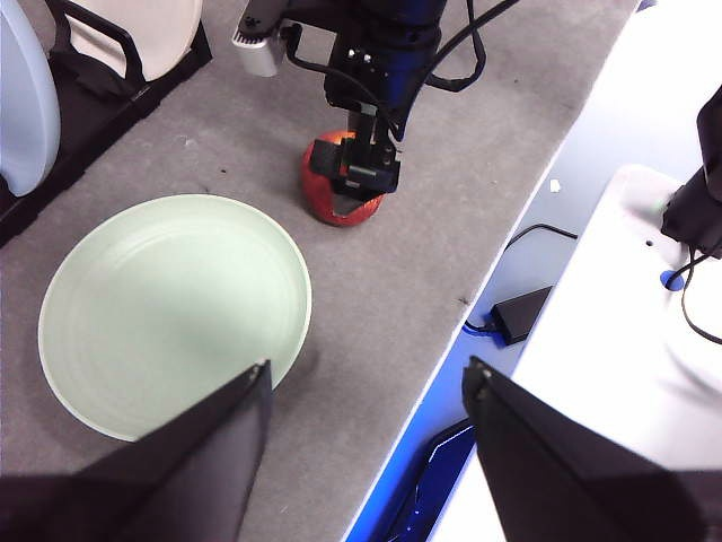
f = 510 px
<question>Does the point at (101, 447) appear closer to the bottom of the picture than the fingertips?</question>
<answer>Yes</answer>
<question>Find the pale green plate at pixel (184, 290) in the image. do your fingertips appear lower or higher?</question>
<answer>Lower</answer>
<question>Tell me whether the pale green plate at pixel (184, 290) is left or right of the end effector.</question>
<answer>Left</answer>
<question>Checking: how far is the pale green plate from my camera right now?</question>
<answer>16.4 inches</answer>
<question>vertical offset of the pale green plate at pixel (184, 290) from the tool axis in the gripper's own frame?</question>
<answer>Down 3.5 inches</answer>
